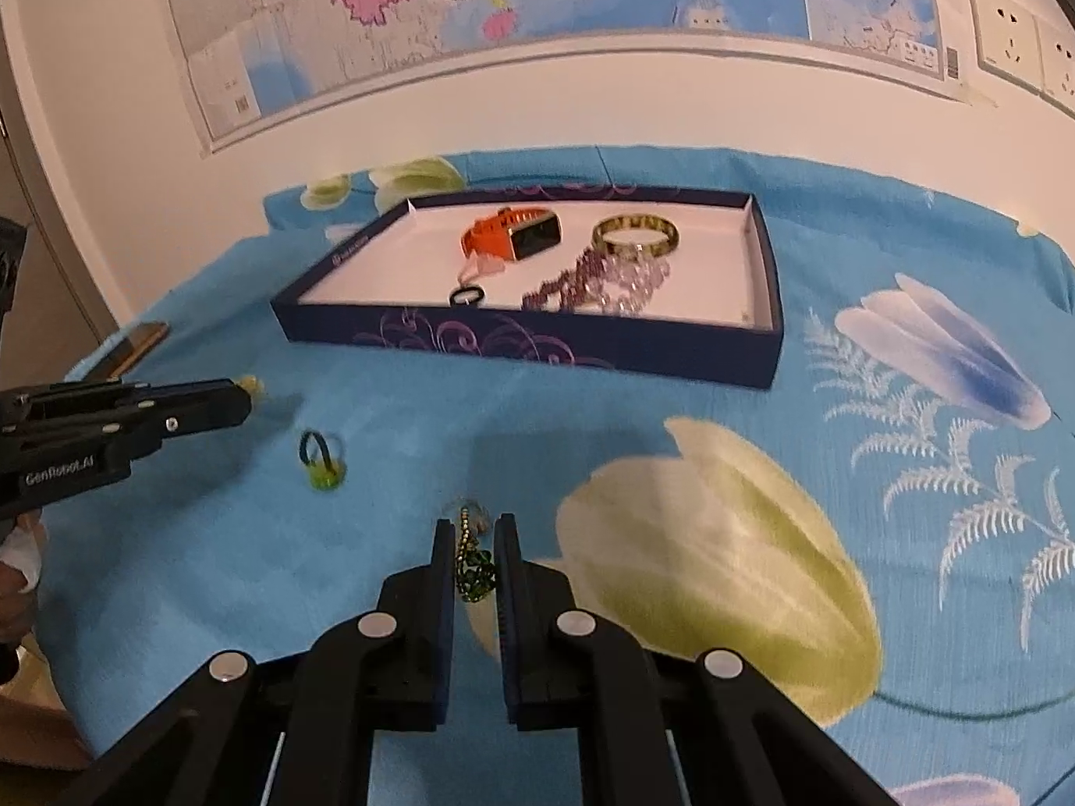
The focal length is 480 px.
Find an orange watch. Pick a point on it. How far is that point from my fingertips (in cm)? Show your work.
Where the fingertips would meet: at (474, 547), depth ≈ 12.9 cm
Orange watch: at (517, 233), depth ≈ 30.4 cm
Ahead = object depth − fingertip depth = 30.4 − 12.9 = 17.5 cm
Right of the fingertips ≈ 3.0 cm
Down from the fingertips ≈ -15.9 cm
Straight-line distance = √(ahead² + right² + down²) = √(17.5² + 3.0² + (-15.9)²) = 23.8 cm
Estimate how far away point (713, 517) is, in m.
0.148
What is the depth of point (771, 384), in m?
0.179
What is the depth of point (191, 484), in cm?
22.3
